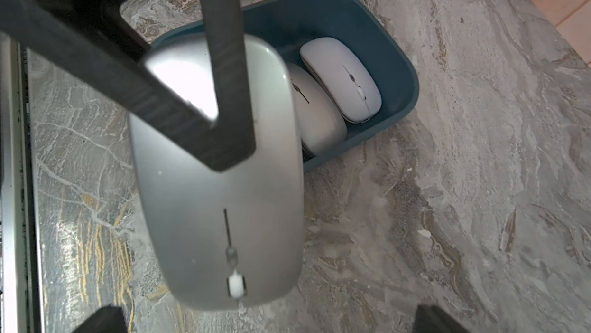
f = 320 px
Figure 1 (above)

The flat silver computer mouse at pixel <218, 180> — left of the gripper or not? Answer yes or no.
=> yes
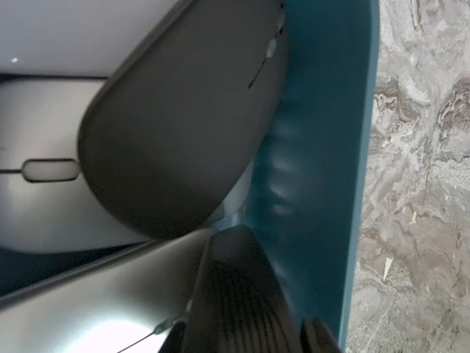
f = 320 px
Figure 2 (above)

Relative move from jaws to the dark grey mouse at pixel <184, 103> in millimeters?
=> 18 left, 57 up, 25 forward
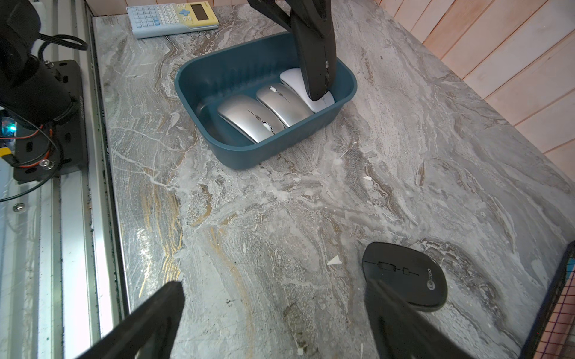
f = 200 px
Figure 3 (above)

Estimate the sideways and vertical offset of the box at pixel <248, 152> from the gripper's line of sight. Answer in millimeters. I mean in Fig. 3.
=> 33 left, 9 up
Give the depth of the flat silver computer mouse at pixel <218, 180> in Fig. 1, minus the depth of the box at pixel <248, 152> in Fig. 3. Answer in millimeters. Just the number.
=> -122
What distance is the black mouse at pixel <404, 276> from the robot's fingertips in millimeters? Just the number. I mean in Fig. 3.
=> 197
